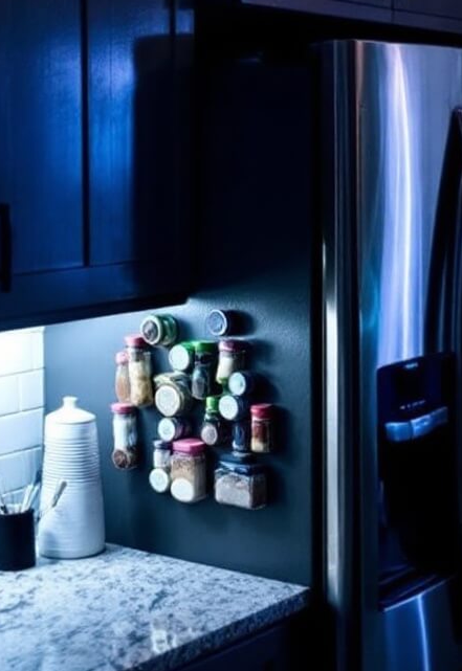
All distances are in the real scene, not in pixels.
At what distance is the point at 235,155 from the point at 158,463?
542mm

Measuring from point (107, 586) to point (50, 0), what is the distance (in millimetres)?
924

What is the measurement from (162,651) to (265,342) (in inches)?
22.1

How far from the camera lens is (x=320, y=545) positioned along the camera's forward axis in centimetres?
225

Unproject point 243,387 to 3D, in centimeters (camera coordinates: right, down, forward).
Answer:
(2, 8, 228)

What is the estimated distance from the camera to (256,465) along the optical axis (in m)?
2.29

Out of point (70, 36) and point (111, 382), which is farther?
point (111, 382)

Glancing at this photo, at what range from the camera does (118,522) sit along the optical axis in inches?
98.1

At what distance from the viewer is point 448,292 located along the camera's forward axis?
2.40 meters

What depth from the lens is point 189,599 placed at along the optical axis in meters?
2.19

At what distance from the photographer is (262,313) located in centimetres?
228

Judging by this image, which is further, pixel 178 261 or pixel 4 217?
pixel 178 261

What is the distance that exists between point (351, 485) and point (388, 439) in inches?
5.0

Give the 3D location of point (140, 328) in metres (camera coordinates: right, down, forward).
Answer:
(-0.16, -0.01, 2.41)

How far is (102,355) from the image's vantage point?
2477mm

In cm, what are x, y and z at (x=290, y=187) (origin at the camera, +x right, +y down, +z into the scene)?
(10, -24, 222)

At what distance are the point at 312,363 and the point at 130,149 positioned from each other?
0.45 metres

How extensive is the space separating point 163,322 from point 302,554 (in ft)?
1.49

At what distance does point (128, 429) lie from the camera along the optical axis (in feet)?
7.93

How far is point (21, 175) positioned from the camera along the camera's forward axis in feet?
6.58
